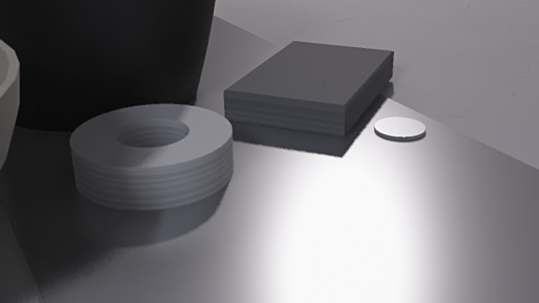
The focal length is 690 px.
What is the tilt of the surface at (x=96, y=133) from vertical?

90 deg

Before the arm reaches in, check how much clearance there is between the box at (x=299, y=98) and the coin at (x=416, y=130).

1.0 centimeters

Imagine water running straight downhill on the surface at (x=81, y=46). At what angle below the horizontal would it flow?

79 deg

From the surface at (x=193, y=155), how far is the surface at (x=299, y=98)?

8.3 centimeters

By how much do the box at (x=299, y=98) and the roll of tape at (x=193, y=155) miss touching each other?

3.1 centimeters

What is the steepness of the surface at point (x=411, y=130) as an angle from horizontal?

0 deg

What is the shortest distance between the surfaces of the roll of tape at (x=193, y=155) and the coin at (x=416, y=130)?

7.6 centimeters

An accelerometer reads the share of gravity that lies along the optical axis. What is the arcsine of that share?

25 deg

